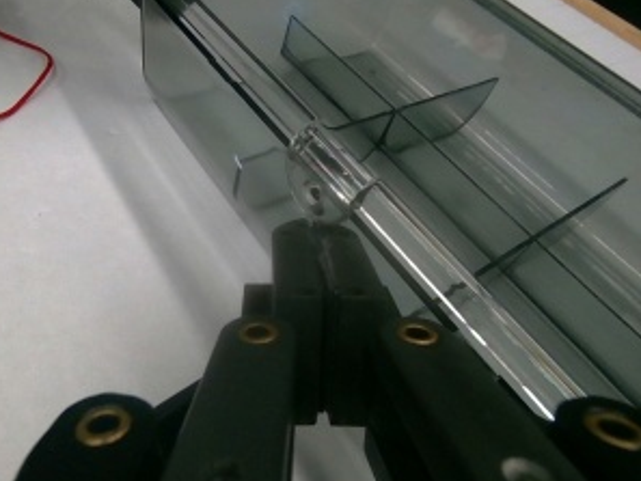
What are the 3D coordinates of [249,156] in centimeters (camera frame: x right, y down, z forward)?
(-1.7, -2.0, 10.9)

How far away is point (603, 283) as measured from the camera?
0.17 metres

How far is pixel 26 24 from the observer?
0.581ft

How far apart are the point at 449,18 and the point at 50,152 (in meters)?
0.16

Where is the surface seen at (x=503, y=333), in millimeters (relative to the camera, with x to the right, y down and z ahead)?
(28, 14, 76)

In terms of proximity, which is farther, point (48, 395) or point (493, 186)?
point (493, 186)

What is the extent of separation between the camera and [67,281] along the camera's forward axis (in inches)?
4.65

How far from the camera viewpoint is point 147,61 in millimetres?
153

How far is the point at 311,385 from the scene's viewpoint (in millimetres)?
78

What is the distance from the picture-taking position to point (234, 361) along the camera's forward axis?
63mm

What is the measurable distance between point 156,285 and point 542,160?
14.9cm

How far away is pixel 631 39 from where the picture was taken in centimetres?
37.5

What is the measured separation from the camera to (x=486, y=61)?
0.19 m

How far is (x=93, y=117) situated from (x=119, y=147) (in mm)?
18

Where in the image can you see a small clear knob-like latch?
(314, 184)

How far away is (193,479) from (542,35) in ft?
0.60

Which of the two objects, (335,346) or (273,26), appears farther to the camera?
(273,26)

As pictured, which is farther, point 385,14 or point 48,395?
point 385,14
